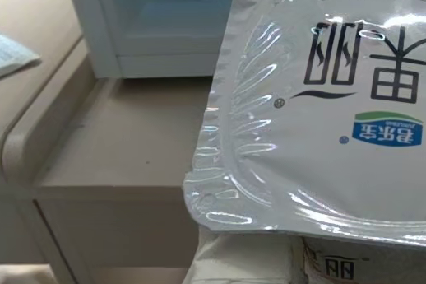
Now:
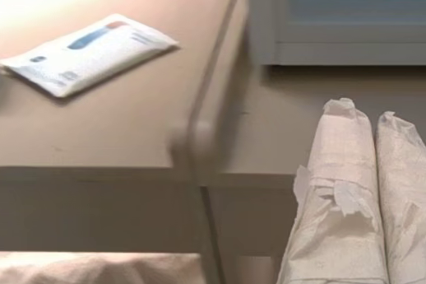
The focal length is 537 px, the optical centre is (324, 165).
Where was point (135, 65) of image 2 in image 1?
out of view
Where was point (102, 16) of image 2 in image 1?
out of view
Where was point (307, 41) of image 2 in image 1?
[145, 54]
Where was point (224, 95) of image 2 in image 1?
[51, 108]
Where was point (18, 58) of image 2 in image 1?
out of view
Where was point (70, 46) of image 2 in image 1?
out of view
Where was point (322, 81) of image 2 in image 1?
[168, 93]
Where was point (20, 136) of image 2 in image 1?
out of view
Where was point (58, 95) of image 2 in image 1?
out of view
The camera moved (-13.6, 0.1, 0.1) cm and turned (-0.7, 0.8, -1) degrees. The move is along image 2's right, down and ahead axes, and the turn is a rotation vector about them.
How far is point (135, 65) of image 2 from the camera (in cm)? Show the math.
In image 1: out of view, so can't triangulate
Depth by eye ≈ 46.5 cm
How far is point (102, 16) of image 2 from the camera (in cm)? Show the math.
In image 1: out of view, so can't triangulate
Depth by eye ≈ 54.0 cm
